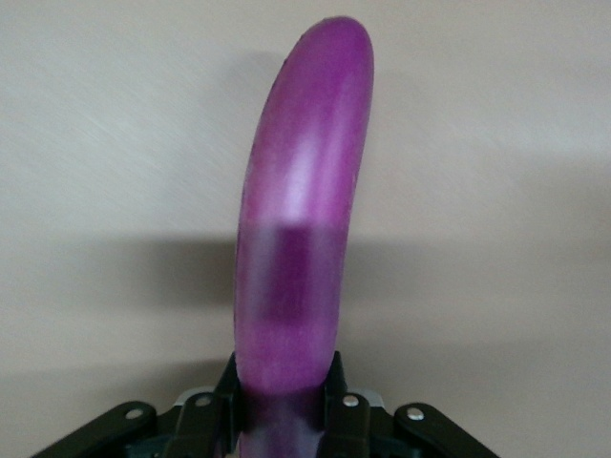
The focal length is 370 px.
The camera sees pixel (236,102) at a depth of 161 millimetres.
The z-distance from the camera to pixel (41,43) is 142 millimetres.
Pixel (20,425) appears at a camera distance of 148 millimetres.
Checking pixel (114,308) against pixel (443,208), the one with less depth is pixel (114,308).
